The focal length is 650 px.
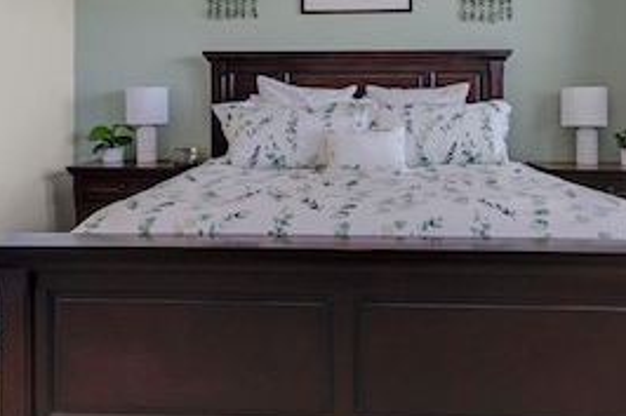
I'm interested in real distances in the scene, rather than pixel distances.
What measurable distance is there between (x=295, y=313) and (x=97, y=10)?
10.6 ft

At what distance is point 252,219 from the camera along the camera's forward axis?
2.04 meters

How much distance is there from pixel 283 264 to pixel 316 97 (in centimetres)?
228

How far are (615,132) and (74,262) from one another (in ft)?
11.9

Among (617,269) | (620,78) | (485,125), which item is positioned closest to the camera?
(617,269)

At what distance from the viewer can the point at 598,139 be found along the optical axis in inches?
166

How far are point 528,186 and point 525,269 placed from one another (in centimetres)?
91

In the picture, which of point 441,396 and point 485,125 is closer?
point 441,396

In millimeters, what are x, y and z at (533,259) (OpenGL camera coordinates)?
(568, -123, -1742)

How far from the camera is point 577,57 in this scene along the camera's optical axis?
4172 millimetres

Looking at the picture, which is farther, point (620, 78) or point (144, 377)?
point (620, 78)

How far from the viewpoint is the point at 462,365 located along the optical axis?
1842 mm

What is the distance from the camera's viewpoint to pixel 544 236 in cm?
193

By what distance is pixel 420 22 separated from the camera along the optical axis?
13.7ft

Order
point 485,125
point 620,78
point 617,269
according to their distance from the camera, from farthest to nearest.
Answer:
point 620,78 > point 485,125 > point 617,269

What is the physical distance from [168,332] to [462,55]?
9.51ft

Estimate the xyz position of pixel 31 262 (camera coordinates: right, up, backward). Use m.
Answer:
(-0.77, -0.14, -1.80)

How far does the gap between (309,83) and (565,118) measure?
161cm

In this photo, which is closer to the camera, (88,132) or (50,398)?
(50,398)

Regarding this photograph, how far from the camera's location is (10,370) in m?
1.86

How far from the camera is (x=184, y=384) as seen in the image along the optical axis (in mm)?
1878

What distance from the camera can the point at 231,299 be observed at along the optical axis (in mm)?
1839

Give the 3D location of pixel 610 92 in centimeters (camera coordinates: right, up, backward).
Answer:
(192, 76, -420)
